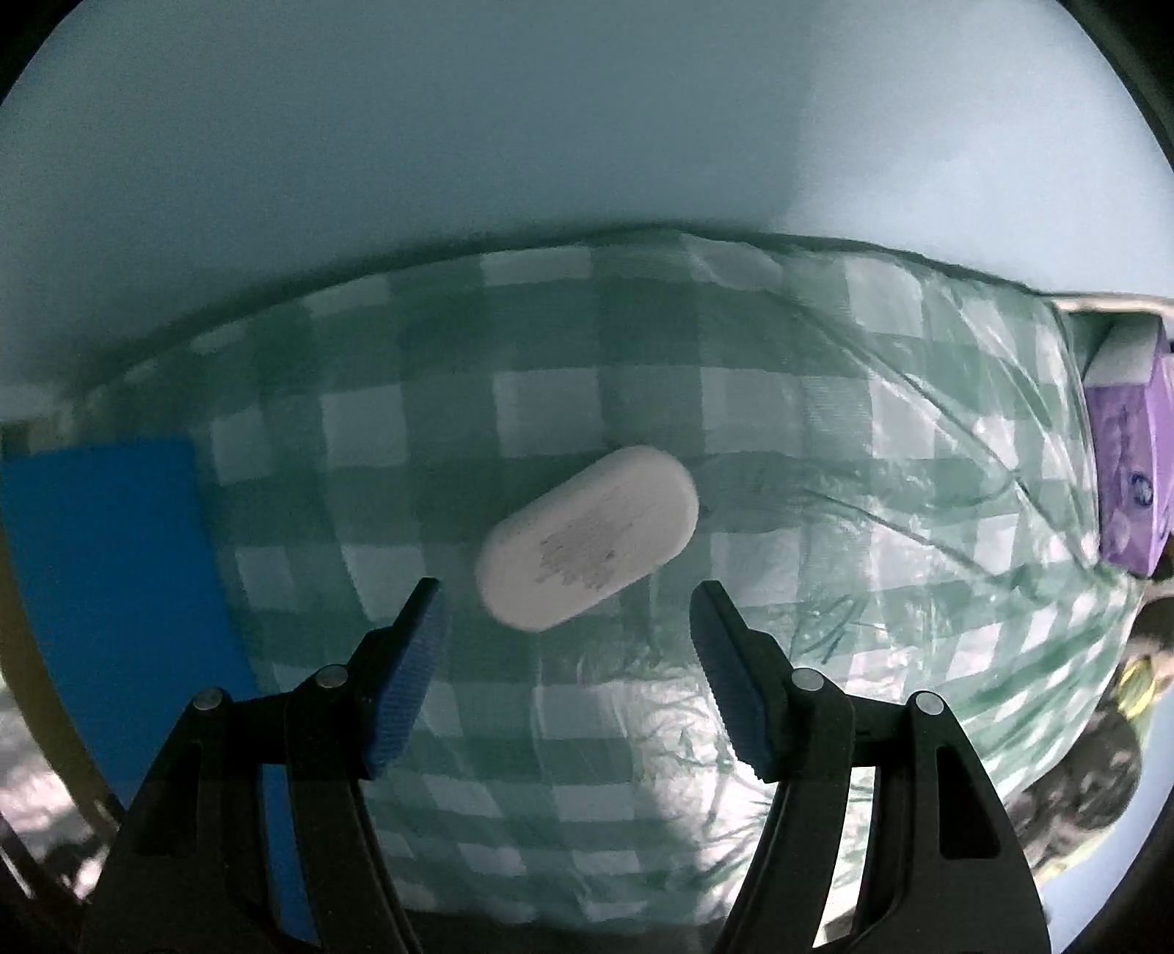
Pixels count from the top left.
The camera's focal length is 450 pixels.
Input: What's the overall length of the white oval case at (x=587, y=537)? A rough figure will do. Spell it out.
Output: three inches
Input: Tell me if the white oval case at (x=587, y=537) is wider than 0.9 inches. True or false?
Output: true
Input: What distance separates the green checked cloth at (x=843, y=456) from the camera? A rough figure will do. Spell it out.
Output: six inches
